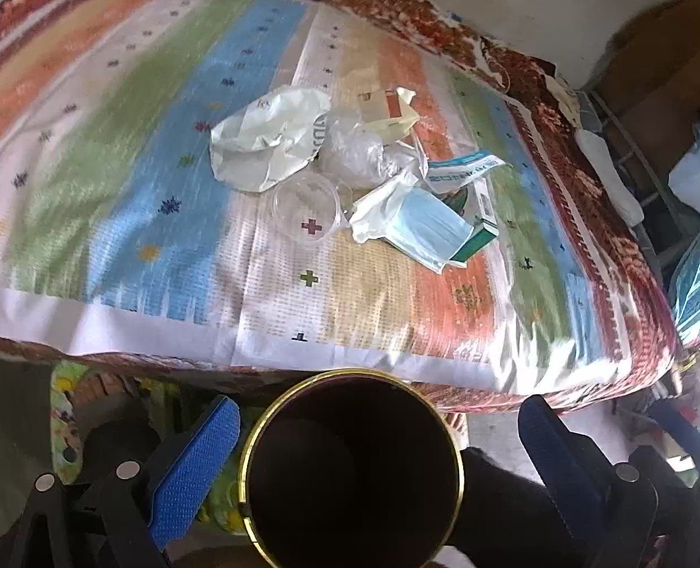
Please determine how far apart the spot at (502, 327) and the spot at (608, 213) are. Answer in inches. Round it.
Answer: 28
From the viewpoint of this shot, is the spot at (422, 560) under 5in away?
Answer: Nope
Out of the spot at (562, 246) and the spot at (363, 159), which is closer in?
Answer: spot at (363, 159)
Hey, which is nearer the camera, the spot at (608, 213) or the spot at (197, 483)?
Answer: spot at (197, 483)
Give me the range from the camera to the spot at (502, 327). Answer in inches. Round it.
Answer: 16
From this vantage point, how far off is the spot at (161, 93)? Answer in inches. Round it.
Answer: 14
Give me the direct distance from the spot at (422, 560) to the spot at (197, 483). Answer in inches. Round it.
Answer: 13
